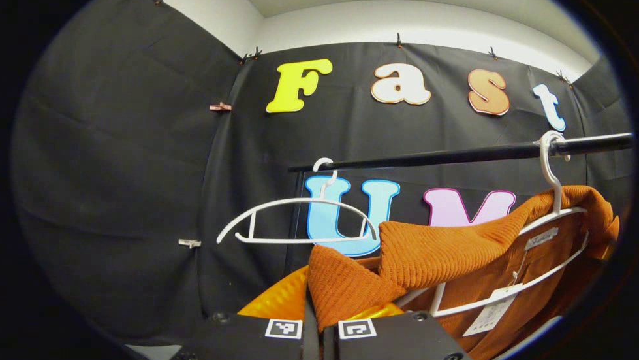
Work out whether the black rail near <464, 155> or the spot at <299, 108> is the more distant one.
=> The spot at <299, 108> is the more distant one.
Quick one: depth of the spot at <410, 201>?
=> I'd estimate 0.625 metres.
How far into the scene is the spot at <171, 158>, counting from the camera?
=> Maybe 0.741 metres.
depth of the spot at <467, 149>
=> Estimated at 0.189 metres.
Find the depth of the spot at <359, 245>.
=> Close to 0.612 metres.
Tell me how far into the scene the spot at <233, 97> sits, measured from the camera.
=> The depth is 1.021 metres.
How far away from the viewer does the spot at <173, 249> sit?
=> The spot at <173, 249> sits about 0.732 metres away.
